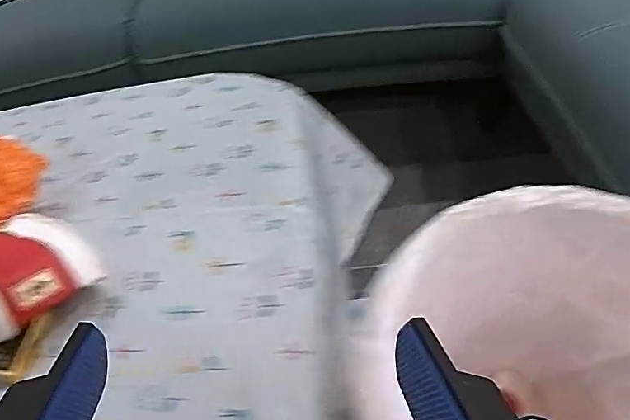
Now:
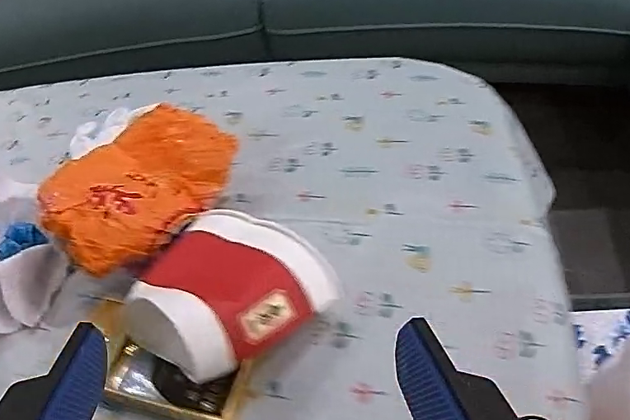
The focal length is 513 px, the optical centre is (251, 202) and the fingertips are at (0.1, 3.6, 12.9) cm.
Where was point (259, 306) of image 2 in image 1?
[28, 281]
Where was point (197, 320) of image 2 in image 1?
out of view
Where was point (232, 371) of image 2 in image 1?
[17, 336]
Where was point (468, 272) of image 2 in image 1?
[225, 249]
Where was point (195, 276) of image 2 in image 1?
out of view
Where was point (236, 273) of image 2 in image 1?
[15, 259]
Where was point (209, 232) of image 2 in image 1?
[5, 232]
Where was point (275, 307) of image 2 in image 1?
[41, 282]
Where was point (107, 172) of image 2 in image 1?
out of view
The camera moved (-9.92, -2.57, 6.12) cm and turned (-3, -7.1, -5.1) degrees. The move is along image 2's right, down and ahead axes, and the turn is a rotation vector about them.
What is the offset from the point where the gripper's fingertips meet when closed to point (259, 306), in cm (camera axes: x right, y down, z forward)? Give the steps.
Match in image 1: (28, 281)
Lens distortion: too large to triangulate
Estimated depth ≈ 22.6 cm
Right of the camera = (x - centre x) × depth / focal length = (259 - 251) × 22.6 / 513 = 0.4 cm
Down from the camera = (y - centre y) × depth / focal length = (306 - 202) × 22.6 / 513 = 4.6 cm
Offset = (right, down, depth) - fingertips = (0.4, 4.6, 22.6) - (0.1, 3.6, 12.9) = (0.3, 1.0, 9.7) cm
Between the fingers? no
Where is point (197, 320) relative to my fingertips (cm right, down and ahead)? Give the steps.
Match in image 1: out of view, so can't triangulate
Estimated depth ≈ 21.3 cm
Right of the camera = (x - centre x) × depth / focal length = (197 - 251) × 21.3 / 513 = -2.2 cm
Down from the camera = (y - centre y) × depth / focal length = (320 - 202) × 21.3 / 513 = 4.9 cm
Offset = (right, down, depth) - fingertips = (-2.2, 4.9, 21.3) - (0.1, 3.6, 12.9) = (-2.3, 1.3, 8.4) cm
Between the fingers? no
